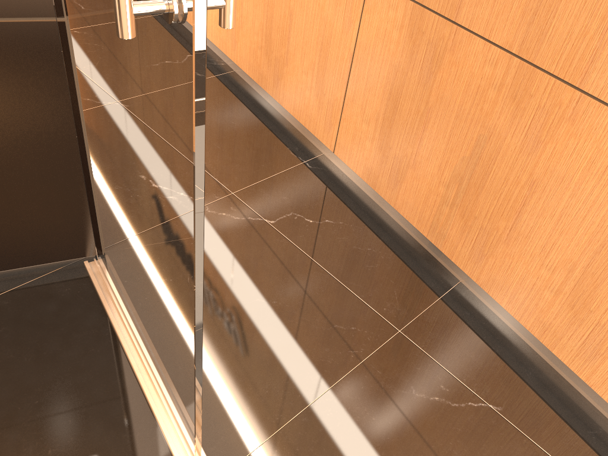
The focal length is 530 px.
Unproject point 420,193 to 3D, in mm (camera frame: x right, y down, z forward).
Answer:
(482, -141, 2177)

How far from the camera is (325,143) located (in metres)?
2.66

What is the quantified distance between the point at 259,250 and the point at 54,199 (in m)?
0.80

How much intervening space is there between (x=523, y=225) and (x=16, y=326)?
5.72 feet

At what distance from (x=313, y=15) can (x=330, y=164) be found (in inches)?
28.5

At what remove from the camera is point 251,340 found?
6.03 feet

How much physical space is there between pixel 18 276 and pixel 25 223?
27cm

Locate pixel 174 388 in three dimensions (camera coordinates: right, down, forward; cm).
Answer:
(-35, 44, 144)

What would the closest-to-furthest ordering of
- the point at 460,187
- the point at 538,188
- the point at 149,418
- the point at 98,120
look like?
the point at 98,120
the point at 149,418
the point at 538,188
the point at 460,187

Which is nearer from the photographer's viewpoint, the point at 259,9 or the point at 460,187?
the point at 460,187

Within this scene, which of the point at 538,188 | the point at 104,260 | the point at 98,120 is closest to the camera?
the point at 98,120

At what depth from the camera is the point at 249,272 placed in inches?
81.9

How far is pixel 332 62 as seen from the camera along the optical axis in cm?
243

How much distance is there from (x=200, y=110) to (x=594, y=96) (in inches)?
48.1

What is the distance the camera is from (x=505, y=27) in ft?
5.40

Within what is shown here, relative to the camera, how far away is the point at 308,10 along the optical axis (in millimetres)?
2467

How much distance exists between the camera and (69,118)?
1.58 meters

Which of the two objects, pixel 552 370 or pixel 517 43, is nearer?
pixel 517 43

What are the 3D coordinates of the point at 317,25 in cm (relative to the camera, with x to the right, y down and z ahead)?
(6, -94, 244)

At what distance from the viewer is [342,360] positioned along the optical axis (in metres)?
1.83

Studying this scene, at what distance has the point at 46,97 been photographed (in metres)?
1.52

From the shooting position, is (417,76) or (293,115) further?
(293,115)

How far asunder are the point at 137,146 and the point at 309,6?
1679mm
